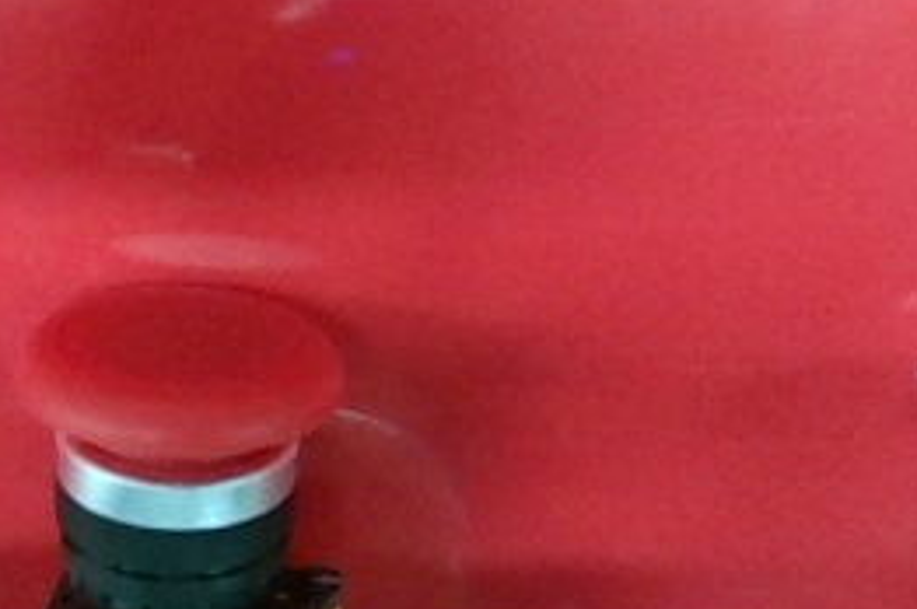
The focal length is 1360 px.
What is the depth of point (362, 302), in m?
0.176
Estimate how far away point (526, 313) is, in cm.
17.5
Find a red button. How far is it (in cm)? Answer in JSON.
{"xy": [162, 372], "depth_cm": 15.8}
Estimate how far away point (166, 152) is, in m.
0.173
